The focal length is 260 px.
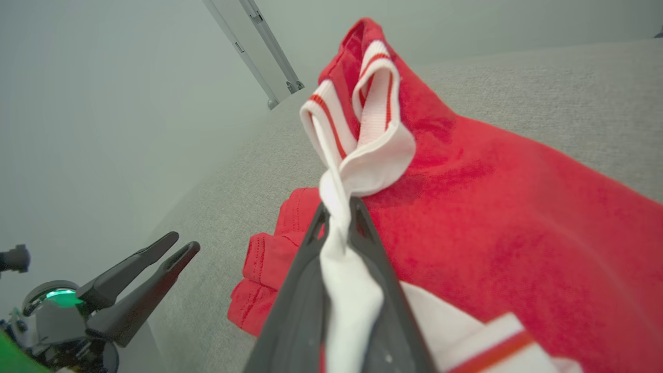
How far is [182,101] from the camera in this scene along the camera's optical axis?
2.518 feet

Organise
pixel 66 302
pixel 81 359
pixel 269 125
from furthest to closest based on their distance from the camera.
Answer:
pixel 269 125 → pixel 66 302 → pixel 81 359

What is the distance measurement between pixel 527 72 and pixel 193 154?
0.840 m

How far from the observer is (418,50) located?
2.131 ft

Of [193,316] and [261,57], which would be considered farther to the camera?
[261,57]

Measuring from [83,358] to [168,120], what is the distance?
73.9 centimetres

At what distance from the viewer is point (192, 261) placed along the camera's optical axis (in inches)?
11.37

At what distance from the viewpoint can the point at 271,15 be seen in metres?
0.866

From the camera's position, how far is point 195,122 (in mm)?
801

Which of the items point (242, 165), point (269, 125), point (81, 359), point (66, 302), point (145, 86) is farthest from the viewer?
point (145, 86)

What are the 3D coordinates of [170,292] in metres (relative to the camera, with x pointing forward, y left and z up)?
(0.278, 0.177, -0.120)

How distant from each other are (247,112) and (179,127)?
24.5 cm

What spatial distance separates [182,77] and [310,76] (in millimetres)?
437

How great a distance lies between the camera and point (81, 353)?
0.147m

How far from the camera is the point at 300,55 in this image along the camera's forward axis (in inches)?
36.58

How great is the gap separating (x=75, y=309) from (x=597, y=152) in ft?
1.182

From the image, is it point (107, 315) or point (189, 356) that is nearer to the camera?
point (107, 315)

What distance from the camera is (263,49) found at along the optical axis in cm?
97.0

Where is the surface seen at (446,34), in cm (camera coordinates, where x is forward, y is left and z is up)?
(58.0, -26.7, 34.5)

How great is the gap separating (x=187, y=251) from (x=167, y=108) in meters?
0.697

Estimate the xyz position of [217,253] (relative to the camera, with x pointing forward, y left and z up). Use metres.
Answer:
(0.273, 0.120, -0.074)

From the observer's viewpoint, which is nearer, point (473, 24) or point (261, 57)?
point (473, 24)

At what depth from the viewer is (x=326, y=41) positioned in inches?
31.79
